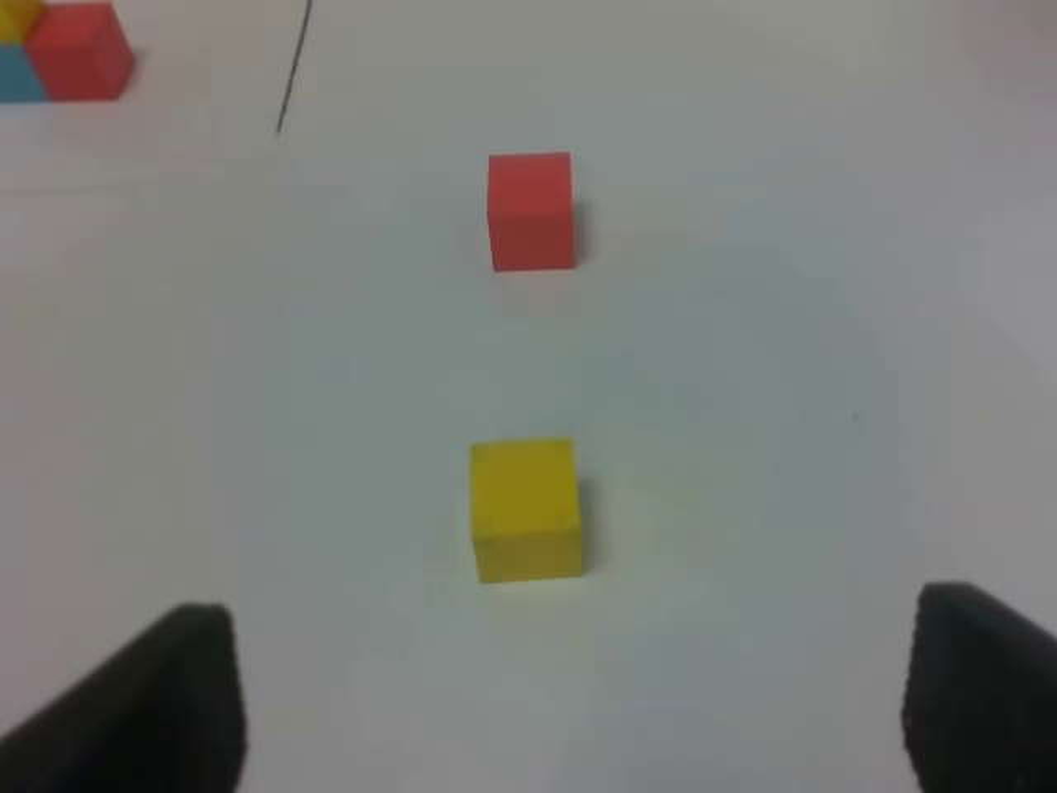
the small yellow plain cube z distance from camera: 373mm.
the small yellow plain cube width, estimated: 40mm.
